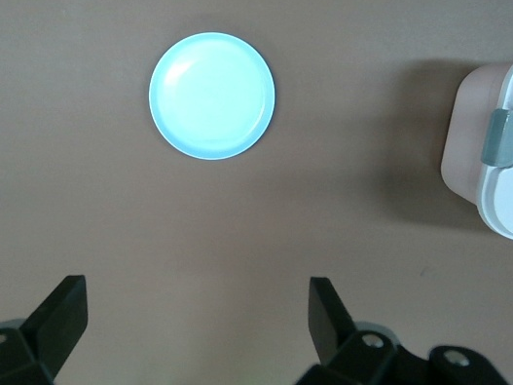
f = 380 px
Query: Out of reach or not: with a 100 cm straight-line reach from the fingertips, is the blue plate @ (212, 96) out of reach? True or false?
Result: False
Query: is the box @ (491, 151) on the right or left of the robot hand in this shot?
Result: Right
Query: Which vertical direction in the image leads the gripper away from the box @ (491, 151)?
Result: Down
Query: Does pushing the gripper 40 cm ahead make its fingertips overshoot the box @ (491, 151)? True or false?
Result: True
